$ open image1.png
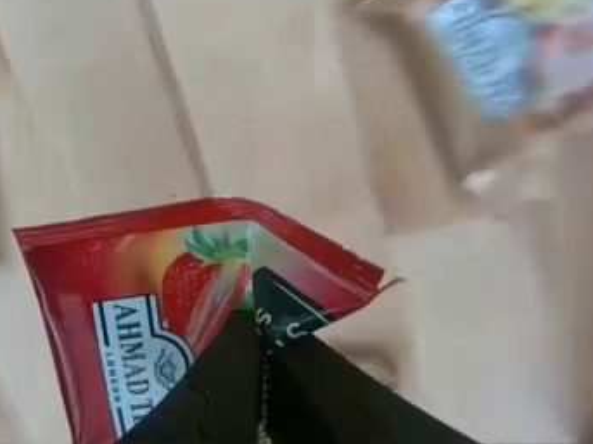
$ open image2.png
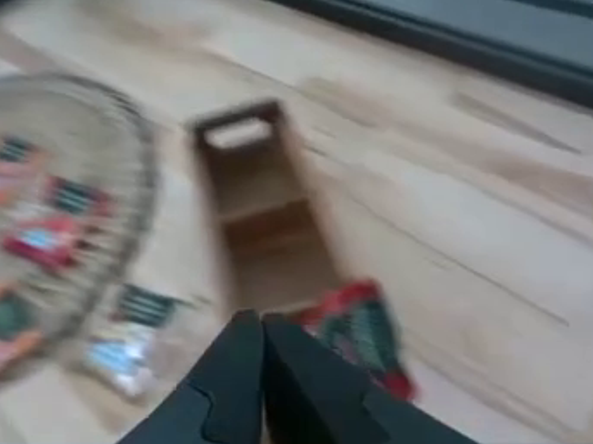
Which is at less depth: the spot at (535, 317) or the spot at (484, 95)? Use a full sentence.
Weighing the spot at (535, 317) against the spot at (484, 95) for camera distance, the nearer is the spot at (535, 317).
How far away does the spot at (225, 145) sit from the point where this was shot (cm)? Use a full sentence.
The z-distance from the camera to the spot at (225, 145) is 42 cm.
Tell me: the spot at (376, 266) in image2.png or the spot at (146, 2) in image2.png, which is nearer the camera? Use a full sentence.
Of the spot at (376, 266) in image2.png and the spot at (146, 2) in image2.png, the lower depth value goes to the spot at (376, 266) in image2.png.
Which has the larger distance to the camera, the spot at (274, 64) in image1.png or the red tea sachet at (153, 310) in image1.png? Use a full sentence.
Checking the spot at (274, 64) in image1.png against the red tea sachet at (153, 310) in image1.png, the farther from the camera turns out to be the spot at (274, 64) in image1.png.
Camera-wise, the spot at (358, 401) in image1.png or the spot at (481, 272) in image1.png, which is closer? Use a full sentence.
Of the spot at (481, 272) in image1.png and the spot at (358, 401) in image1.png, the one nearer the lens is the spot at (358, 401) in image1.png.
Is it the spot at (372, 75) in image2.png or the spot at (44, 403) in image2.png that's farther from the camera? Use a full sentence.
Between the spot at (372, 75) in image2.png and the spot at (44, 403) in image2.png, the object deeper in the scene is the spot at (372, 75) in image2.png.
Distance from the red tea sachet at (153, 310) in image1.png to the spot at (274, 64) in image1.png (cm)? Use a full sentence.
The direct distance between the spot at (274, 64) in image1.png and the red tea sachet at (153, 310) in image1.png works out to 8 cm.
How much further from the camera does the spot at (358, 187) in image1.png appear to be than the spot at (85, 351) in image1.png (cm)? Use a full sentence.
Along the depth axis, the spot at (358, 187) in image1.png lies beyond the spot at (85, 351) in image1.png by 6 cm.
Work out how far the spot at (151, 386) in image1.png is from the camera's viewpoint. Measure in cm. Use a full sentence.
Seen from the camera, the spot at (151, 386) in image1.png lies at a depth of 10 cm.
